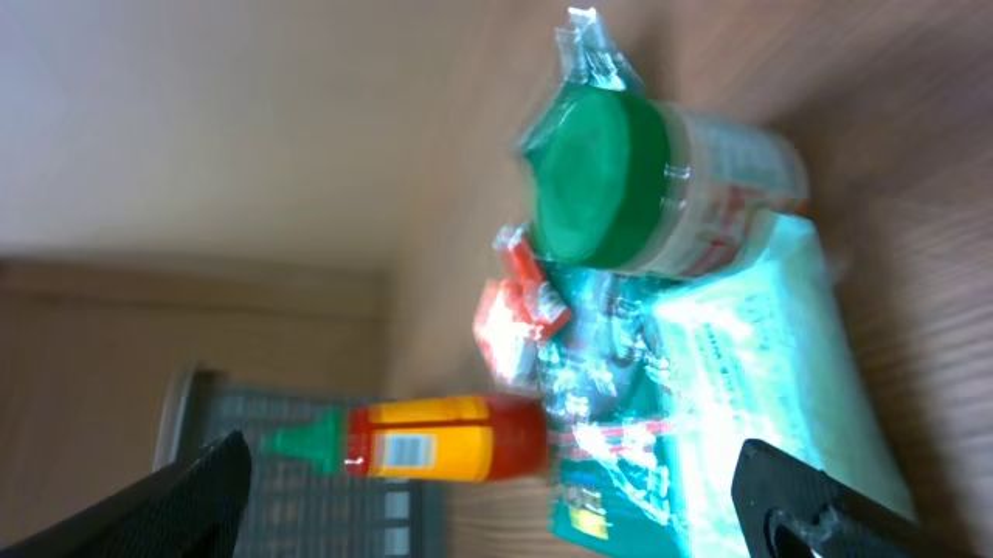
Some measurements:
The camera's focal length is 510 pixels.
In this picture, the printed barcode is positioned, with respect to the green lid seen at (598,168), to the left.
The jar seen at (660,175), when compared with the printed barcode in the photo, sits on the right.
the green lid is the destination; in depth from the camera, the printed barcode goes closer
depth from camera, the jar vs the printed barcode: closer
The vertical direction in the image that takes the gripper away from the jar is down.
